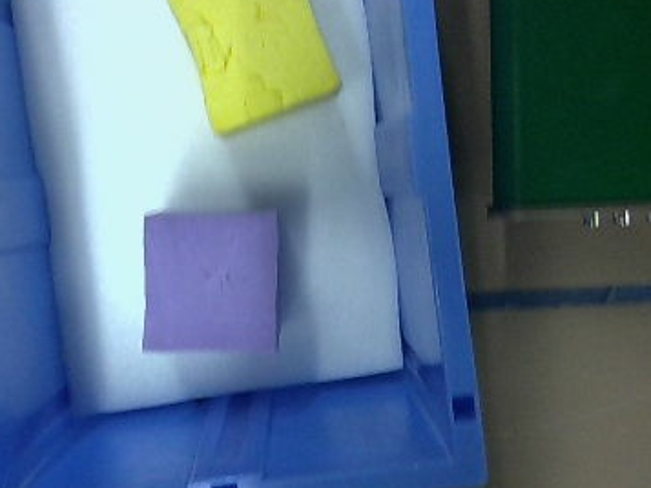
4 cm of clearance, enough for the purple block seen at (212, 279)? No.
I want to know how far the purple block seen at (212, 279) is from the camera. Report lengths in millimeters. Roughly 365 mm.
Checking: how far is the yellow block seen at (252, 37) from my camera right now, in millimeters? Roughly 363 mm.
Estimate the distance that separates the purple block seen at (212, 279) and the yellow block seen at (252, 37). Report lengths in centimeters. Roughly 10.6 cm.
